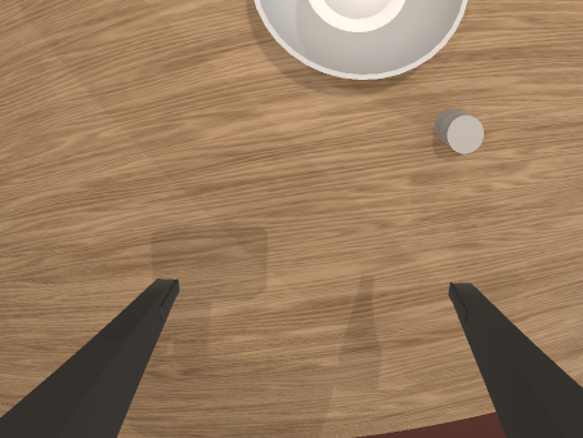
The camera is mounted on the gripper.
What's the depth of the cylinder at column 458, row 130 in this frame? 250 millimeters
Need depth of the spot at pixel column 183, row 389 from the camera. 391 millimeters
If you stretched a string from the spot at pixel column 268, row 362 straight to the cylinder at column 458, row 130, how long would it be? 253 millimeters
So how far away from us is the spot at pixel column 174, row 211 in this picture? 319 millimeters
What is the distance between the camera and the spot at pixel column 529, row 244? 310 millimeters
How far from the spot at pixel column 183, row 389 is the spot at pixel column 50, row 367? 159 millimeters
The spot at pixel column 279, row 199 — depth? 310 millimeters
